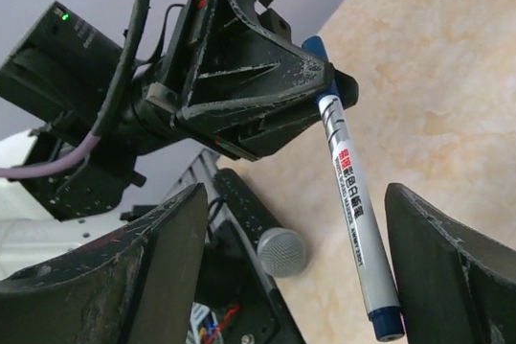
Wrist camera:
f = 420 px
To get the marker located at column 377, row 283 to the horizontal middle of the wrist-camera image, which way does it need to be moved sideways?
left
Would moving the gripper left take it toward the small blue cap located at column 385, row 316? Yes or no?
no
